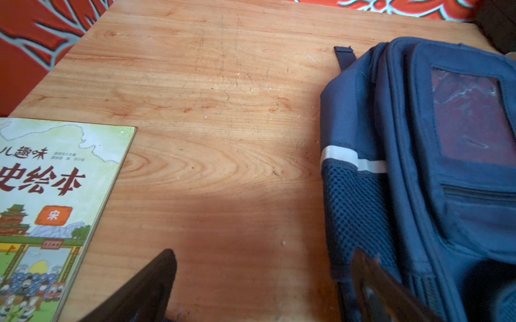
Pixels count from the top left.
Question: Going to the book and then back again, does the gripper move leftward first, in the camera's view?
Answer: yes

Question: If a curtain were drawn across the photo starting from the right edge, would the book be hidden before the centre is?
Answer: no

